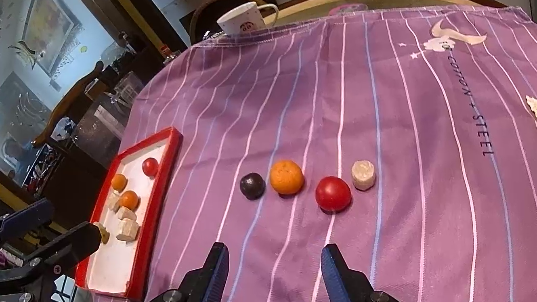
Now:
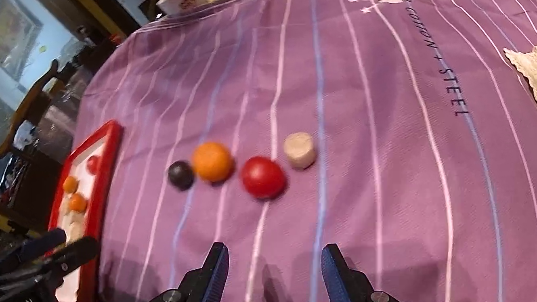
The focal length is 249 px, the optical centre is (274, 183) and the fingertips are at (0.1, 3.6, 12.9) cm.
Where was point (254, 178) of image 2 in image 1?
[328, 194]
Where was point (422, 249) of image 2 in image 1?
[452, 262]
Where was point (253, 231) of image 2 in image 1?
[322, 238]
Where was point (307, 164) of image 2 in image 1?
[368, 186]
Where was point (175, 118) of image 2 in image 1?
[243, 135]
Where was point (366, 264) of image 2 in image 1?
[411, 273]
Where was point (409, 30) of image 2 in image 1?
[450, 79]
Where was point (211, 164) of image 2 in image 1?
[288, 180]
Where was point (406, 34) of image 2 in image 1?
[448, 83]
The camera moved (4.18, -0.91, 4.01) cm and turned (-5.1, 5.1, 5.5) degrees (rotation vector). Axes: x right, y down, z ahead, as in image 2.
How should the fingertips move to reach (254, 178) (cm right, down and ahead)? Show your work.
Same point in image 1: (328, 194)
Lens distortion: small
Corrected for the turn = (328, 194) rotated by (5.1, -5.1, -5.5) degrees = (305, 168)
Shift in x = 305 − 254 = 51 px
Pixels from centre = 305 − 274 = 31 px
Depth = (focal length × move right − pixels from centre × move ahead) / shift = (249 × 4.18 − 31 × 4.01) / 51 = (1040.82 − 124.31) / 51 = 916.51 / 51 = 18.0 cm
Right of the camera = (x − centre x) × depth / focal length = (254 − 274) × 18.0 / 249 = -1.4 cm
Down from the camera = (y − centre y) × depth / focal length = (178 − 183) × 18.0 / 249 = -0.4 cm
From the fingertips = (right, down, depth) − fingertips = (-1.4, -0.4, 18.0) − (0.1, 3.6, 12.9) = (-1.5, -4.0, 5.1) cm
Between the fingers? no
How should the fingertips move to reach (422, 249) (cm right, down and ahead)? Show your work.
Same point in image 1: (452, 262)
Lens distortion: too large to triangulate
Depth ≈ 12.9 cm
Right of the camera ≈ 9.1 cm
Down from the camera ≈ 4.0 cm
From the fingertips = (right, down, depth) − fingertips = (9.1, 4.0, 12.9) − (0.1, 3.6, 12.9) = (9.0, 0.4, 0.0) cm
Between the fingers? no
